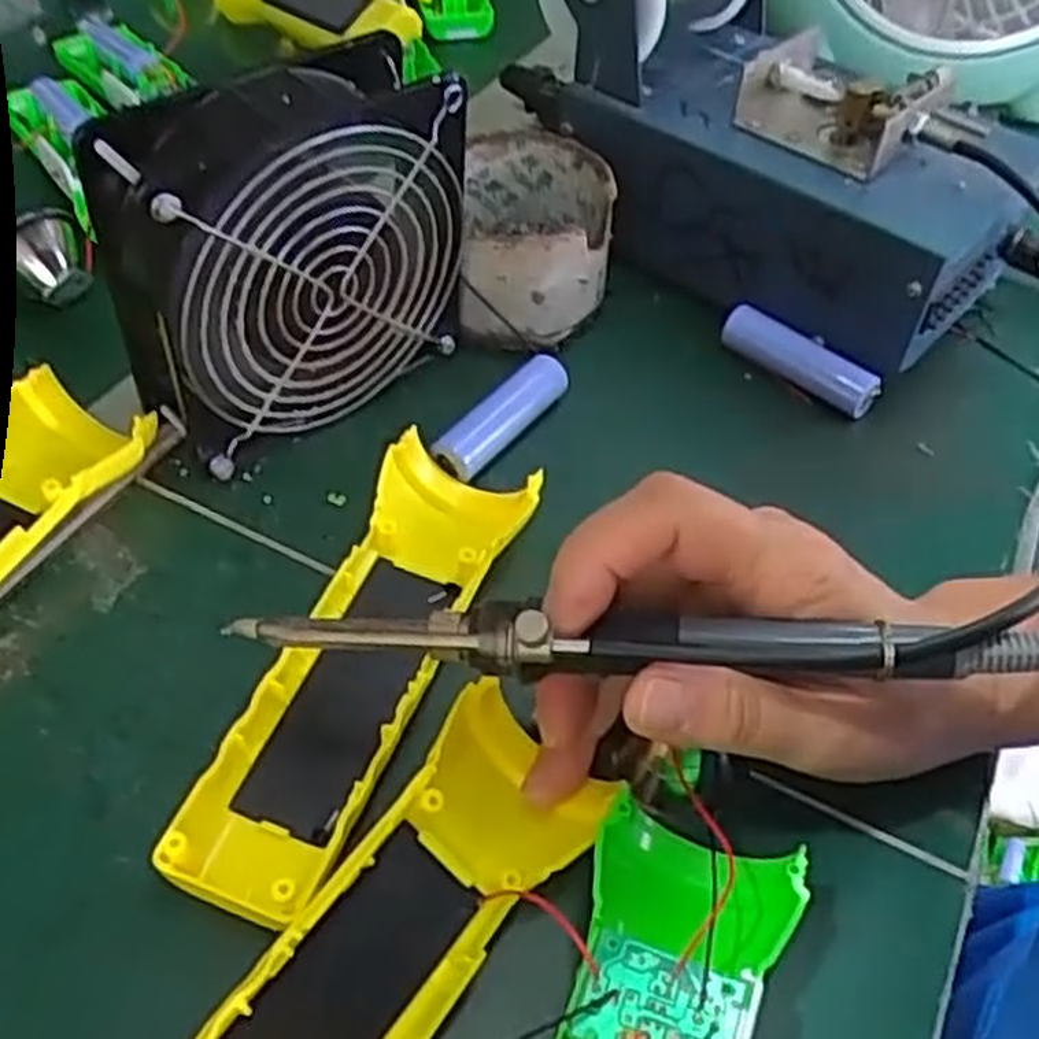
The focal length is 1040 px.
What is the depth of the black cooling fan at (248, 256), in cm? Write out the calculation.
Edges: (87, 209), (468, 96)
Real size ≈ 13.7 cm
Size in pixels = sqrt((468 - 87)^2 + (209 - 96)^2) = 397 px
Distance from the camera = focal length * real size / size in pixels = 1040 * 13.7 / 397 = 35.9 cm
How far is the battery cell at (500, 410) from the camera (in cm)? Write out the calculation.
Edges: (444, 469), (561, 362)
Real size ≈ 5.9 cm
Size in pixels = sqrt((561 - 444)^2 + (469 - 362)^2) = 159 px
Distance from the camera = focal length * real size / size in pixels = 1040 * 5.9 / 159 = 38.6 cm
